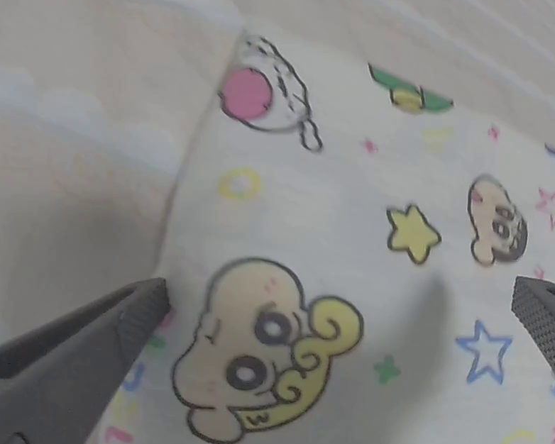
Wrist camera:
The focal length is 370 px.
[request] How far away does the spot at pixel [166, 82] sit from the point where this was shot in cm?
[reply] Around 13.6 centimeters
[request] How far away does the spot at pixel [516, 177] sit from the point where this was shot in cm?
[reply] Around 15.5 centimeters
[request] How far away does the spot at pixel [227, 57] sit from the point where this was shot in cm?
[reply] Around 14.9 centimeters
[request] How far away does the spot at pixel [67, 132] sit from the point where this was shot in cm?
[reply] Around 11.8 centimeters
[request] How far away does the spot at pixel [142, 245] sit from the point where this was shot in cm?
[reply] Around 12.0 centimeters
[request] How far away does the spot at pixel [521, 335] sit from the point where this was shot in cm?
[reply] Around 12.0 centimeters
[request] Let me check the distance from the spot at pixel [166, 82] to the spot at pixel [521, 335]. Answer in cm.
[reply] Around 16.4 centimeters
